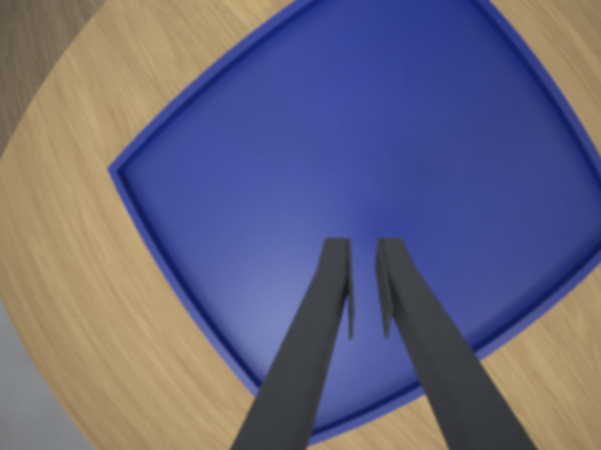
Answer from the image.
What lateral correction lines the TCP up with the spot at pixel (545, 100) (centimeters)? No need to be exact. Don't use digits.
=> right ten centimetres
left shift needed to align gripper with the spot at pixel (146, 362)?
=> yes
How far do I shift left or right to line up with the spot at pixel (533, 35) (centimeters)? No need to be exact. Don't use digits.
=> right ten centimetres
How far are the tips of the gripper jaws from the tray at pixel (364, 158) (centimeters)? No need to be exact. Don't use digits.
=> six centimetres
